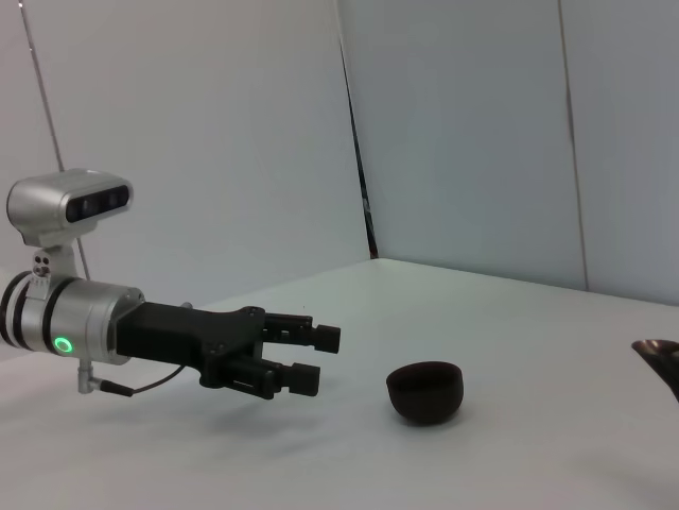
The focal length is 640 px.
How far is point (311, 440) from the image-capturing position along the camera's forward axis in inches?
17.15

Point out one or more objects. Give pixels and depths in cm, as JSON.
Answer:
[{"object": "teacup", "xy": [424, 392], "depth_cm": 41.4}]

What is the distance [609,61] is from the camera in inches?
22.75

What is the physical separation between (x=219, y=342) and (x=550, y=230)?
411 millimetres

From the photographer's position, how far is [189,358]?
434 millimetres

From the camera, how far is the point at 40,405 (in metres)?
0.586

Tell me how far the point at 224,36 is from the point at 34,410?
0.498 m

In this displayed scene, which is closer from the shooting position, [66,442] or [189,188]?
[66,442]

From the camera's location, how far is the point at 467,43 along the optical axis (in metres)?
0.711

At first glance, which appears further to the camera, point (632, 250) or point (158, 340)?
point (632, 250)

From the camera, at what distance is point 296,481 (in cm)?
38.6

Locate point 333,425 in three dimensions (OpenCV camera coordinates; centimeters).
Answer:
(-0.9, 11.9, 45.3)

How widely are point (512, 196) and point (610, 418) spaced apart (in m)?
0.358

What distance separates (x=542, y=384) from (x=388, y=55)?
0.511m

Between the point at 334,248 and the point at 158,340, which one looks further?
the point at 334,248

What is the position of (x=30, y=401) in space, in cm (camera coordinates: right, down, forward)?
(-29.4, 13.4, 60.4)

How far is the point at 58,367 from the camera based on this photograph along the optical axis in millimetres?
696

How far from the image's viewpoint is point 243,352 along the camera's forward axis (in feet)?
1.425
